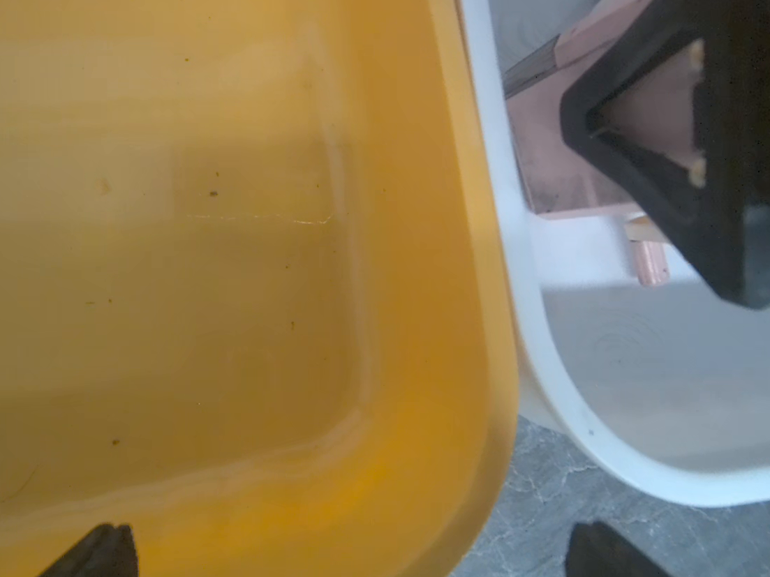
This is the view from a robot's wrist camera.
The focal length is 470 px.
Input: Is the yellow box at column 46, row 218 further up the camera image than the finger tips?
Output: yes
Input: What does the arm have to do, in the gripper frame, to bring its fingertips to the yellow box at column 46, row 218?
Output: 0.105 m to the left, 0.031 m up, 0.093 m forward
